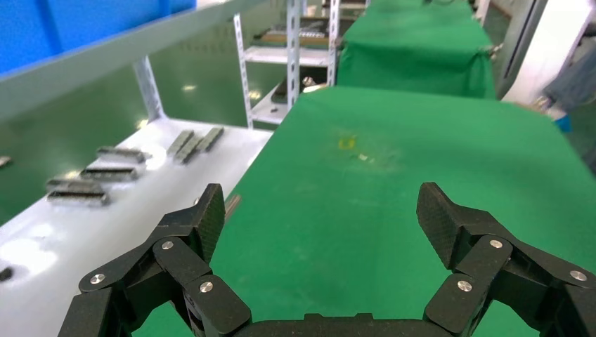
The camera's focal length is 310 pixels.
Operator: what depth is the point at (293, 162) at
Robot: I'd say 57.4 cm.
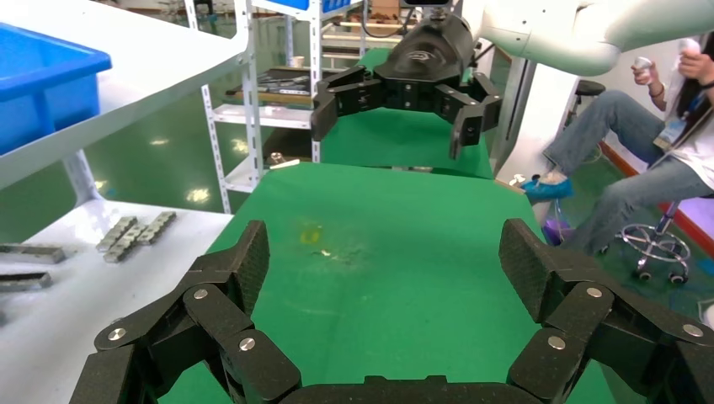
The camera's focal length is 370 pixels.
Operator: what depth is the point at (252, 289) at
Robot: I'd say 13.2 cm.
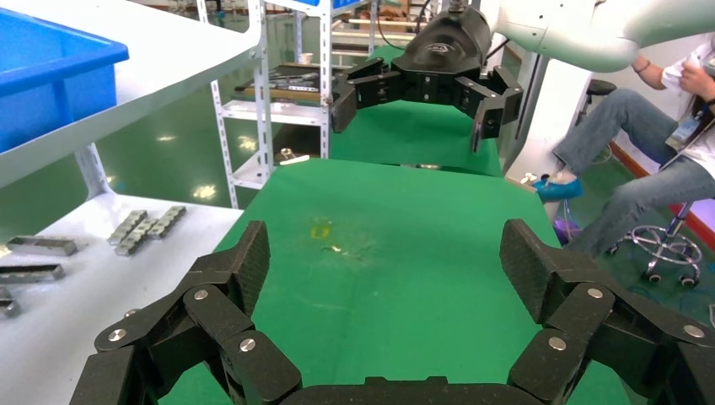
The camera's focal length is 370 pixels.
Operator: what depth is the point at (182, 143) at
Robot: I'd say 270.2 cm.
